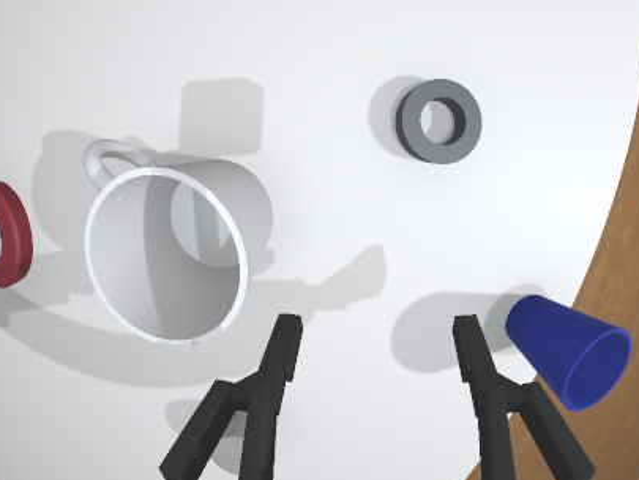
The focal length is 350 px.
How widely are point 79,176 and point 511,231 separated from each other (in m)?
0.336

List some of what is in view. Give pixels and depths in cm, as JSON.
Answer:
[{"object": "mug", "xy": [174, 242], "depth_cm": 22.6}, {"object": "cup", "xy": [562, 346], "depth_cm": 18.5}]

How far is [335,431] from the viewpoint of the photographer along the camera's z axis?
0.284 metres

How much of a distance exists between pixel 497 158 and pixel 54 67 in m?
0.356

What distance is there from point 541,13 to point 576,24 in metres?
0.041

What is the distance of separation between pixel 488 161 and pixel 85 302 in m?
0.337

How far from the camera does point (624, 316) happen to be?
4.249ft

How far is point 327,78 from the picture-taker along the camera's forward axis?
0.213 meters

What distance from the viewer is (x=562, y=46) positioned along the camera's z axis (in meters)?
0.206

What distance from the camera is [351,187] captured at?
0.759 ft

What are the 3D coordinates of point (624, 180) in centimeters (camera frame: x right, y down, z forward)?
(133.2, -21.6, 111.3)

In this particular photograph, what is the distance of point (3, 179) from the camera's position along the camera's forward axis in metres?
0.221

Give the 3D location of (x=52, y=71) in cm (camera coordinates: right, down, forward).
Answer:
(-22.0, -11.7, 20.2)

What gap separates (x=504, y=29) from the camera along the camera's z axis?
204 mm

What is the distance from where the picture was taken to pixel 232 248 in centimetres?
23.5
